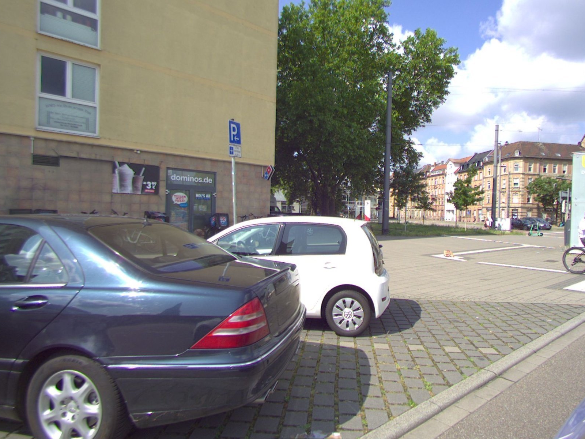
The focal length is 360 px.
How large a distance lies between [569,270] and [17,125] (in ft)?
53.2

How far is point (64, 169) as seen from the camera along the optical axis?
37.3 ft

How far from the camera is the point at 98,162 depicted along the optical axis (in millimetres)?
11895

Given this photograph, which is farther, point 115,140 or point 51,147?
point 115,140

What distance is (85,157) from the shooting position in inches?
461

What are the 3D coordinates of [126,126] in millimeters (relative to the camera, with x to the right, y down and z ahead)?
(-5531, -3002, 12308)

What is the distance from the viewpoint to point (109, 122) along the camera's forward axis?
473 inches

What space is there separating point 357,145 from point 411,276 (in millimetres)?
18400

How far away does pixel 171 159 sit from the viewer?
525 inches

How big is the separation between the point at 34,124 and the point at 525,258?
16.8 metres

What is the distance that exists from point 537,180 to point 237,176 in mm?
81240

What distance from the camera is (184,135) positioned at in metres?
13.5

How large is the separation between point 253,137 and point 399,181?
1394 cm

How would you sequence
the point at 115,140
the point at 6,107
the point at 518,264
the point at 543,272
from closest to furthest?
the point at 543,272, the point at 6,107, the point at 518,264, the point at 115,140

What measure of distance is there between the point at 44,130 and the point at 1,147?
45.0 inches

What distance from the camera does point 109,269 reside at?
3.94 m

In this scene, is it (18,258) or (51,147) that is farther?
(51,147)

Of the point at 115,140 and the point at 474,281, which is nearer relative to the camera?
the point at 474,281

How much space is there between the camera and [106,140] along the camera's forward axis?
12.0 m

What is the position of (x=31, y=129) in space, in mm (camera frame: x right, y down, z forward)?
(-7535, -2496, 10778)

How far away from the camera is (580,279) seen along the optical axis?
28.3 ft

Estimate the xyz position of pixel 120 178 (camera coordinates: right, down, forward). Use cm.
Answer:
(-573, -132, 1232)

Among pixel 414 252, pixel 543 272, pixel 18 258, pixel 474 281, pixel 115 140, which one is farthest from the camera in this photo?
pixel 414 252
